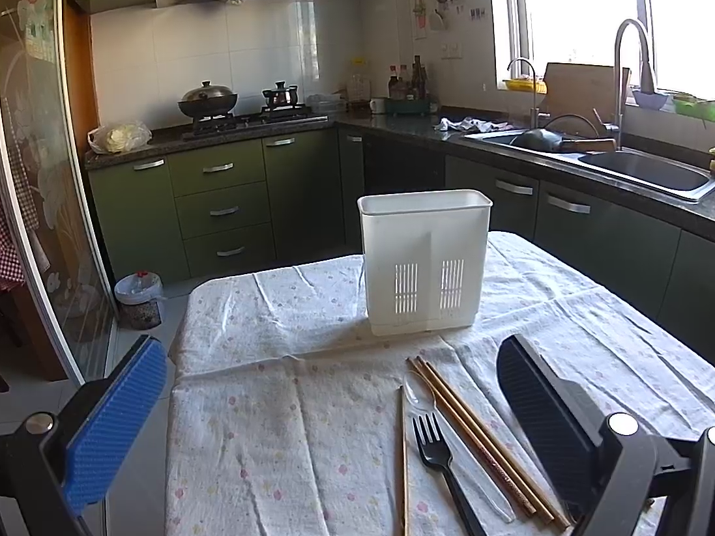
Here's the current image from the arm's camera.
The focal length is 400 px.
I'm curious how wide the white slotted utensil holder at (424,261) is. Tell me briefly. Answer: Roughly 13.8 cm.
Distance from camera: which is greater, the cloth-covered table at (270,467) or the white slotted utensil holder at (424,261)? Tell me briefly. Answer: My answer is the white slotted utensil holder.
